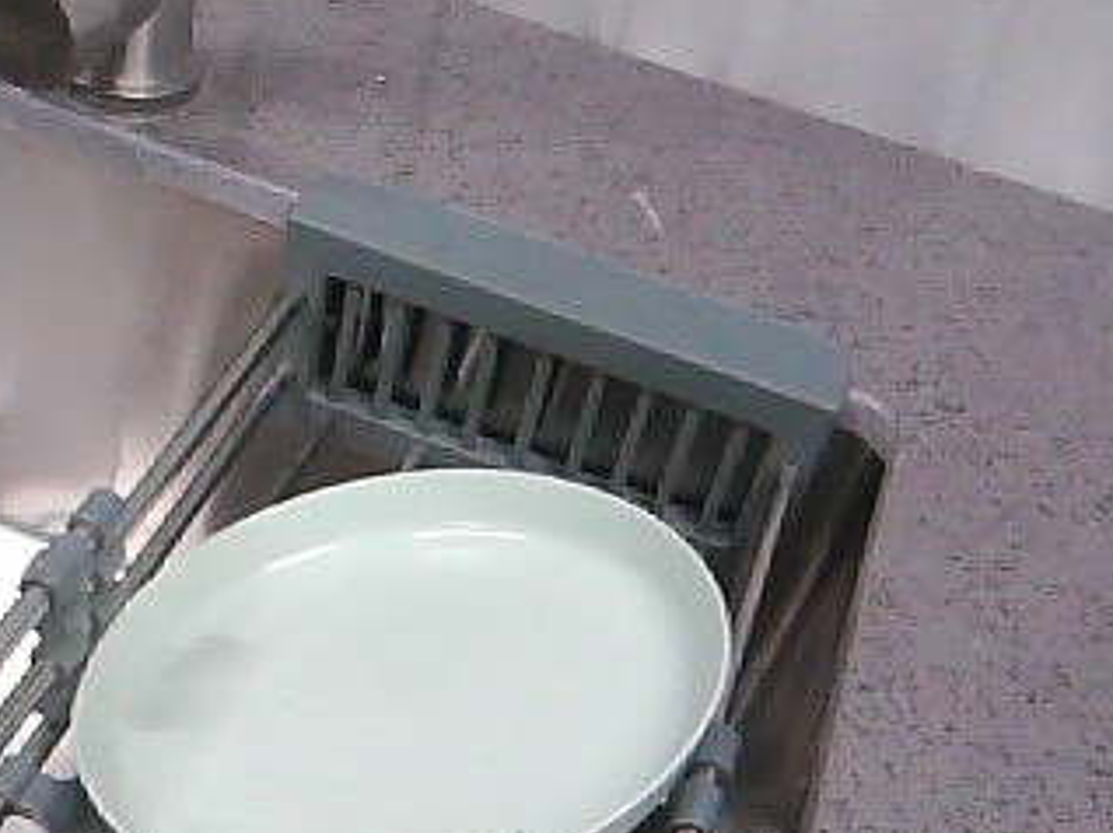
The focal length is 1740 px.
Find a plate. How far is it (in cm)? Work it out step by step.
Position in the image: (456, 666)
Edges: (77, 763), (725, 613)
Size in the image = √((725 - 77)² + (763 - 613)²) = 665 px
Real size ≈ 17.8 cm
Depth = focal length × real size / size in the image = 1740 × 17.8 / 665 = 46.6 cm
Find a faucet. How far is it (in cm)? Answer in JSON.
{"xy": [85, 1], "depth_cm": 53.9}
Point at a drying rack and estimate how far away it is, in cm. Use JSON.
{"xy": [435, 334], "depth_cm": 58.5}
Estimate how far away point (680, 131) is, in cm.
66.6
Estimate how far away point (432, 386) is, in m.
0.598
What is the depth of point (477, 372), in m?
0.589
